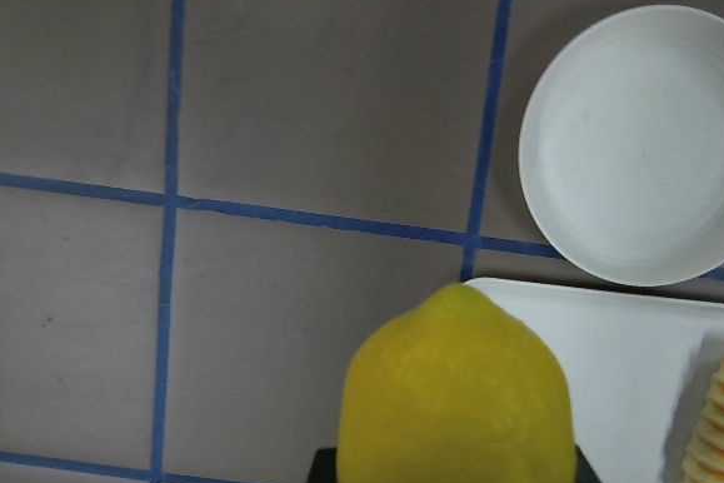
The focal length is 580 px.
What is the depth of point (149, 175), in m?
0.448
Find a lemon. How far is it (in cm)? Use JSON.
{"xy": [457, 454], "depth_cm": 12.0}
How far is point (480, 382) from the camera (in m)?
0.121
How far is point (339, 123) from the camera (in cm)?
43.8
